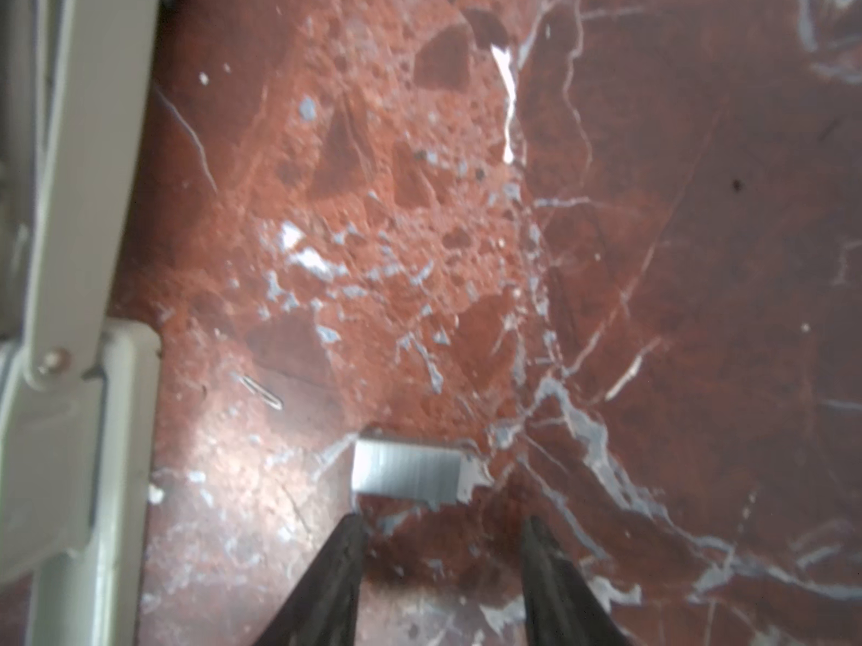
Question: If only the left half of the picture were blacked out, would the opened-flat stapler at (x=70, y=264) be mostly blacked out too?
a. yes b. no
Answer: a. yes

Question: Held up as a printed transparency and seen from its reverse side, which side of the single strip at (x=407, y=472) would the opened-flat stapler at (x=70, y=264) be on, right or left?
a. left b. right
Answer: b. right

Question: A curtain is raised over the photo from its bottom edge. Which of the single strip at (x=407, y=472) or the opened-flat stapler at (x=70, y=264) gets covered first?
a. the single strip b. the opened-flat stapler
Answer: a. the single strip

Question: If the items were listed from top to bottom as they appear in the image, would the single strip at (x=407, y=472) come after the opened-flat stapler at (x=70, y=264)?
a. no b. yes
Answer: b. yes

